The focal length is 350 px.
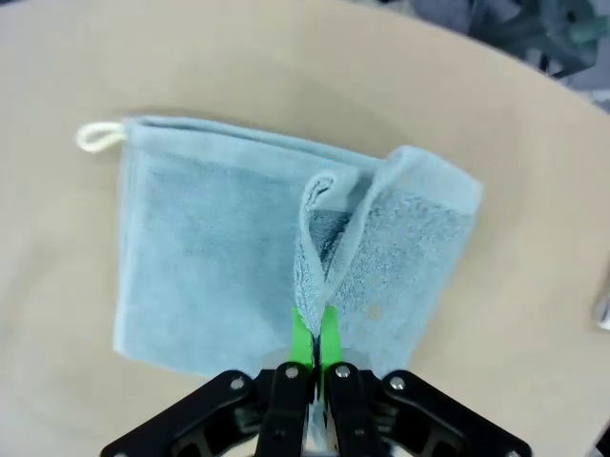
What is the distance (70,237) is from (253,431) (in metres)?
0.200

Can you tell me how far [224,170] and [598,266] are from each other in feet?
1.172

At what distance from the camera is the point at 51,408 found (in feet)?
0.816

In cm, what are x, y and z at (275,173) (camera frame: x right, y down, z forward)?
(-1.8, -3.7, 20.3)

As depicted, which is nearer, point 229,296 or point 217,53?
point 217,53

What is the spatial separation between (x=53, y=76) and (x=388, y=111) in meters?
0.236

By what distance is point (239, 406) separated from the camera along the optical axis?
0.294 ft

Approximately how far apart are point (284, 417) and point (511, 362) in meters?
0.289

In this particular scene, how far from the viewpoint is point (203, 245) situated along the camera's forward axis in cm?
21.5

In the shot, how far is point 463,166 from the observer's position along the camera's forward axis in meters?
0.222

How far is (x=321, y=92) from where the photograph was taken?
0.665 feet

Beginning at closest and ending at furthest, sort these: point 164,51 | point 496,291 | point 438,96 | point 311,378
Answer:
point 311,378 < point 164,51 < point 438,96 < point 496,291

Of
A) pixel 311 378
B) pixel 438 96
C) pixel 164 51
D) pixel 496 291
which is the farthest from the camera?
pixel 496 291

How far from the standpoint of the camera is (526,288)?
25.4 cm

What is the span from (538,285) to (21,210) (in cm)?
43.2

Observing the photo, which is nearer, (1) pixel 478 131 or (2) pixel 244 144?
(2) pixel 244 144

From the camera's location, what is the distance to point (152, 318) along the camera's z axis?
0.225 m

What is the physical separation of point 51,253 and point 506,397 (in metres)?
0.435

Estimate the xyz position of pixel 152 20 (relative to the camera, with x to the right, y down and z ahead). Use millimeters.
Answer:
(-101, -141, 178)

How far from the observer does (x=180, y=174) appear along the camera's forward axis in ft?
0.651

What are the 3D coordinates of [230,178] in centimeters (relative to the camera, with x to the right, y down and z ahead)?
(-4.5, -3.5, 20.1)

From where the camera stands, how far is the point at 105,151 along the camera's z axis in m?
0.198

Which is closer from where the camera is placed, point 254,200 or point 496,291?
point 254,200
